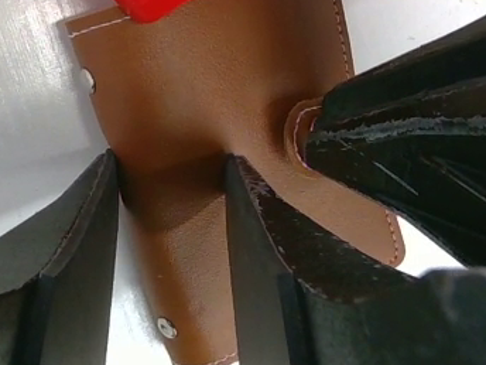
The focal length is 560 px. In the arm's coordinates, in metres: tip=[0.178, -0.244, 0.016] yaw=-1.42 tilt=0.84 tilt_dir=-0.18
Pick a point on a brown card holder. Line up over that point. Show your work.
Brown card holder: at (211, 81)
Going straight down, the gripper lands at: (172, 167)
Gap right in the picture ≈ 0.010 m
Gap up in the picture ≈ 0.024 m
Picture right, in the arm's axes = (cos(yaw), sin(yaw)) = (cos(-1.42), sin(-1.42)) = (0.150, -0.989)
Picture up, in the arm's axes = (-sin(yaw), cos(yaw)) = (0.989, 0.150)
Move = gap right × picture right + gap up × picture up = 0.010 × (0.150, -0.989) + 0.024 × (0.989, 0.150) = (0.025, -0.006) m
Target = tip + move = (0.178, -0.244) + (0.025, -0.006) = (0.203, -0.250) m
Length of the move = √(0.025² + (-0.006)²) = 0.026 m
Lined up to begin with (within 0.02 m)? 0.026 ≥ 0.02, so no
